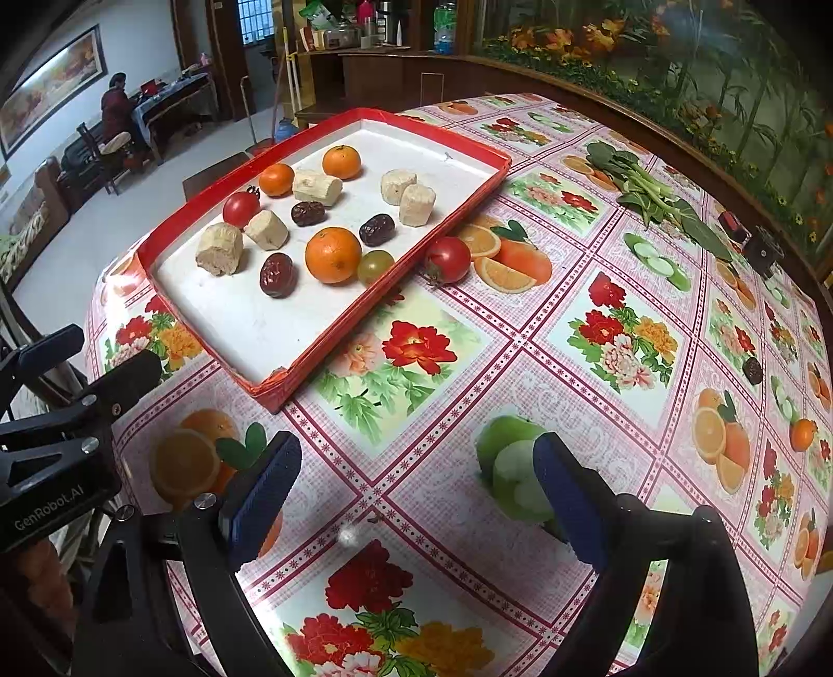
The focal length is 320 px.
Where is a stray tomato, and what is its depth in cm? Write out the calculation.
Location: (446, 259)
Endpoints: (422, 273), (469, 250)
Span in pixels = √((469 − 422)² + (273 − 250)²) = 52 px
True span ≈ 3.3 cm
Depth = focal length × true span ÷ span in pixels = 320 × 3.3 ÷ 52 = 20.3 cm
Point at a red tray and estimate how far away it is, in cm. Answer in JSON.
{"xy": [365, 308], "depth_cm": 17.3}
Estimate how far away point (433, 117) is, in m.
0.363
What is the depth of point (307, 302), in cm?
19.4
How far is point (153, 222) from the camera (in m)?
1.514
